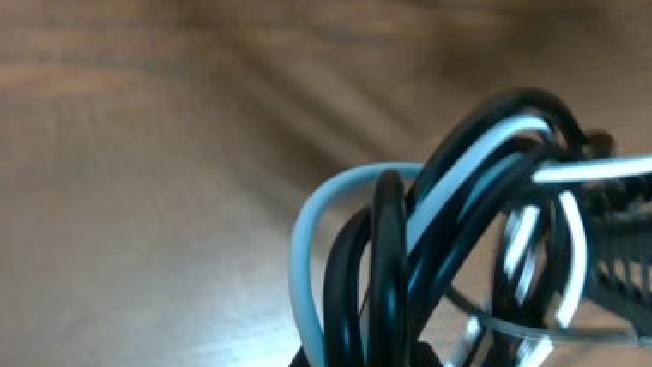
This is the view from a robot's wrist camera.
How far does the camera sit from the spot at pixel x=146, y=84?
around 25.6 cm
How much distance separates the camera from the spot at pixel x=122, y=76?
around 25.4 cm
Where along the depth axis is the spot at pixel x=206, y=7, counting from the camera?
around 25.8 cm
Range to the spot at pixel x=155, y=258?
around 26.0 cm
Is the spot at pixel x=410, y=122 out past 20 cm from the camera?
yes
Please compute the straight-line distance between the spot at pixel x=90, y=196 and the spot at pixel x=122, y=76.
around 5.5 cm
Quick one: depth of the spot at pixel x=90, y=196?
around 25.4 cm
